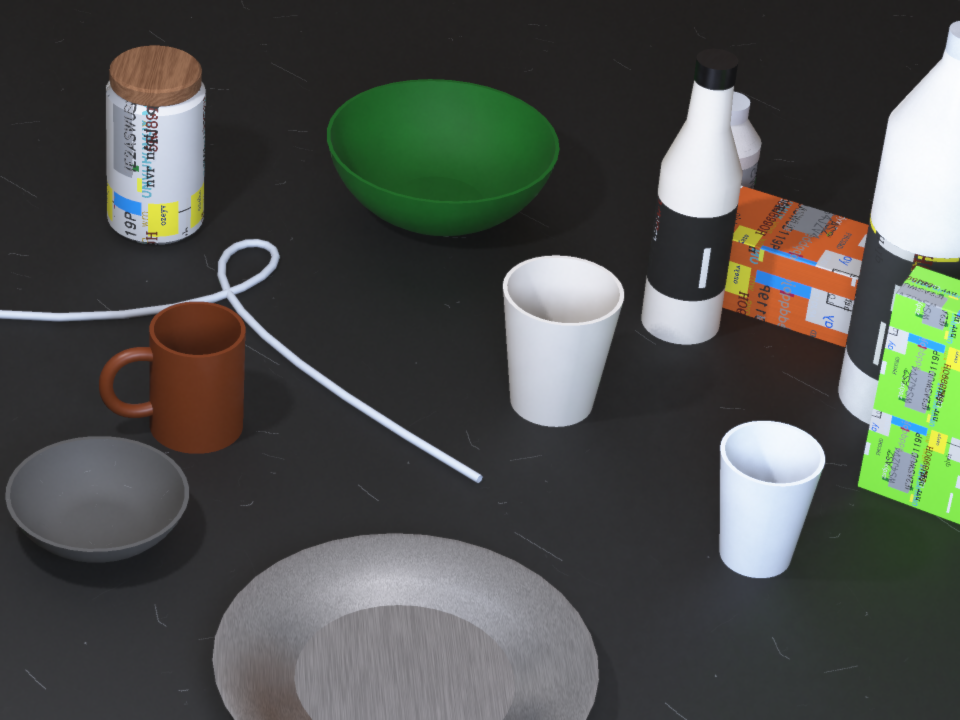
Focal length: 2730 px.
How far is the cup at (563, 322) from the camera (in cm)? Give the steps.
Physical size ≈ 12.2 cm
Endpoints: (563, 256), (563, 425)
Apparent size = 425 - 256 = 169 px
Distance from the camera = focal length × physical size / apparent size = 2730 × 12.2 / 169 = 197.1 cm
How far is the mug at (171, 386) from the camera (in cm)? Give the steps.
Physical size ≈ 10.0 cm
Endpoints: (170, 448), (173, 305)
Apparent size = √((173 - 170)² + (448 - 305)²) = 143 px
Distance from the camera = focal length × physical size / apparent size = 2730 × 10.0 / 143 = 190.9 cm
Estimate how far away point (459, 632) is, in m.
1.784
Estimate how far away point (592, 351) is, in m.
1.932
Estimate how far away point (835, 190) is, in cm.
225.9
